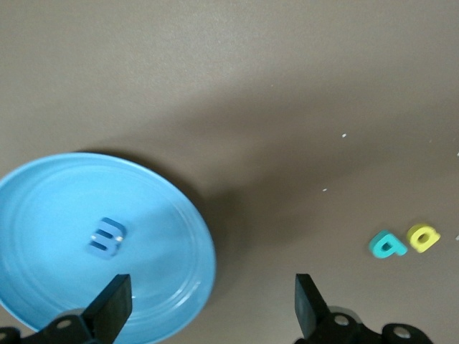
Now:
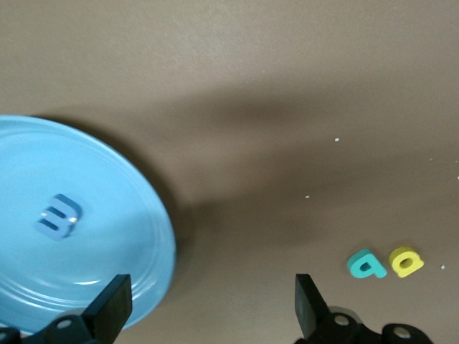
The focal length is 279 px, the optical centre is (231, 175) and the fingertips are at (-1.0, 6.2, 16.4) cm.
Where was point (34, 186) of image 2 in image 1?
[82, 213]
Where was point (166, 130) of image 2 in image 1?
[189, 146]
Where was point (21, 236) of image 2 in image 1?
[75, 260]
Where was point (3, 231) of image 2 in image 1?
[59, 258]
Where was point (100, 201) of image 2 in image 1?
[141, 218]
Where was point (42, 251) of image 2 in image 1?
[94, 272]
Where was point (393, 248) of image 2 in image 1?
[410, 226]
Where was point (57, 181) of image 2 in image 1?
[101, 206]
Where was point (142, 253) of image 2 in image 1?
[183, 258]
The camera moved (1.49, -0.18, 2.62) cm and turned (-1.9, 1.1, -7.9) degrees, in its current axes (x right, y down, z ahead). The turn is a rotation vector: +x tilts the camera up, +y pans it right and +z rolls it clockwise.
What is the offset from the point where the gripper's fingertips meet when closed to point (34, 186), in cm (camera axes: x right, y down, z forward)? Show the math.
Match in image 1: (82, 213)
Lens distortion: small
Without the rotation = (82, 213) rotated by (1.9, -1.1, 7.9) degrees = (72, 183)
Shift in x = 72 - 34 = 38 px
Pixels from centre = 72 - 231 = -159 px
Depth = (focal length * move right - pixels from centre * move ahead) / shift = (279 * 1.49 - (-159) * 2.62) / 38 = (415.71 - (-416.58)) / 38 = 832.29 / 38 = 21.9 cm
Right of the camera ~ -15.7 cm
Down from the camera ~ 0.9 cm
From the fingertips = (right, down, depth) - fingertips = (-15.7, 0.9, 21.9) - (-1.0, 6.2, 16.4) = (-14.7, -5.3, 5.5) cm
Would closing now pinch that exact spot? no
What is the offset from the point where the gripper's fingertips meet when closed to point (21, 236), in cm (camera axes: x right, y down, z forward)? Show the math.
Match in image 1: (75, 260)
Lens distortion: small
Without the rotation = (75, 260) rotated by (1.9, -1.1, 7.9) degrees = (60, 228)
Shift in x = 60 - 21 = 39 px
Pixels from centre = 60 - 231 = -171 px
Depth = (focal length * move right - pixels from centre * move ahead) / shift = (279 * 1.49 - (-171) * 2.62) / 39 = (415.71 - (-448.02)) / 39 = 863.73 / 39 = 22.1 cm
Right of the camera ~ -16.8 cm
Down from the camera ~ 5.0 cm
From the fingertips = (right, down, depth) - fingertips = (-16.8, 5.0, 22.1) - (-1.0, 6.2, 16.4) = (-15.8, -1.2, 5.7) cm
Would closing now pinch that exact spot? no
